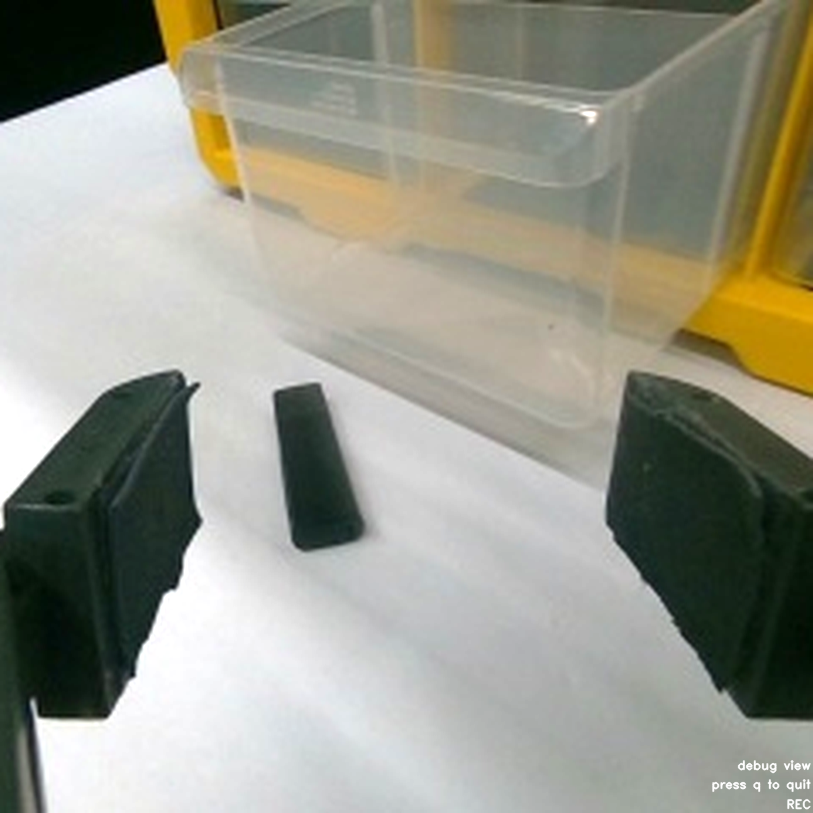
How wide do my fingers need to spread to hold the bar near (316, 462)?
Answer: Around 0.016 m.
